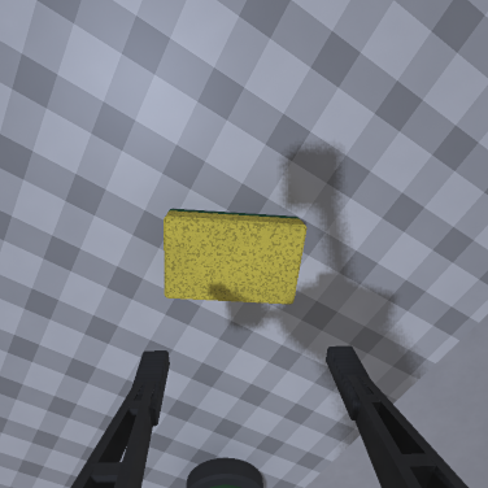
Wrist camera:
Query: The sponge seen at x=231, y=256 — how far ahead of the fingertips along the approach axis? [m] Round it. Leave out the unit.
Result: 0.10
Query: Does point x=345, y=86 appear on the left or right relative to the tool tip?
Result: right
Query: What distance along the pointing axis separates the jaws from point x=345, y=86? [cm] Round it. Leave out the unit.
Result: 13
